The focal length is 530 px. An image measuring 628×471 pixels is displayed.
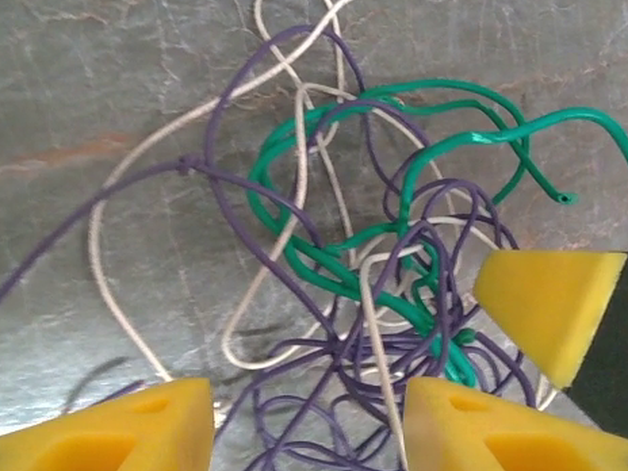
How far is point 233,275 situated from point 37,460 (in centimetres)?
9.6

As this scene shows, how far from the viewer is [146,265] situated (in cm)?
14.4

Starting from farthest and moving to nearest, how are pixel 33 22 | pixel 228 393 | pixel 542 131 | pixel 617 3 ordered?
1. pixel 617 3
2. pixel 542 131
3. pixel 228 393
4. pixel 33 22

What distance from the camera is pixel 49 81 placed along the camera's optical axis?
124mm

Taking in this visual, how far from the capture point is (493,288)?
0.151 metres

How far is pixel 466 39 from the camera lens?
0.208m

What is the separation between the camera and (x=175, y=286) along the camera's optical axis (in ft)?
0.490

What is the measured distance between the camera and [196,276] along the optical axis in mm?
153

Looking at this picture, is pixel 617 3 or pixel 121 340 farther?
pixel 617 3

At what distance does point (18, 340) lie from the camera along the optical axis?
0.128 meters

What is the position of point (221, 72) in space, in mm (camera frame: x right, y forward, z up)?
(-26, 149, 47)

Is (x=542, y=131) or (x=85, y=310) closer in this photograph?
(x=85, y=310)

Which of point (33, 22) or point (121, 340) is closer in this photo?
point (33, 22)

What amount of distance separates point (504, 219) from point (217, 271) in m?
0.139

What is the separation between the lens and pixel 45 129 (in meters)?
0.124

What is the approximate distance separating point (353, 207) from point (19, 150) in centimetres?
10.4

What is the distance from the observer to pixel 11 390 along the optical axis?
128mm

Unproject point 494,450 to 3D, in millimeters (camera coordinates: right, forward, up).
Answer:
(24, 73, -28)

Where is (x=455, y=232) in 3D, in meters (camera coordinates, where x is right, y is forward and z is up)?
(0.057, 0.215, 0.002)

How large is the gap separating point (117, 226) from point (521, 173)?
0.171 meters

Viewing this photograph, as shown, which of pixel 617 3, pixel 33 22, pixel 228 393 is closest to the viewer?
pixel 33 22

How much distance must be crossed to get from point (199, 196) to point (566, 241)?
7.82 inches
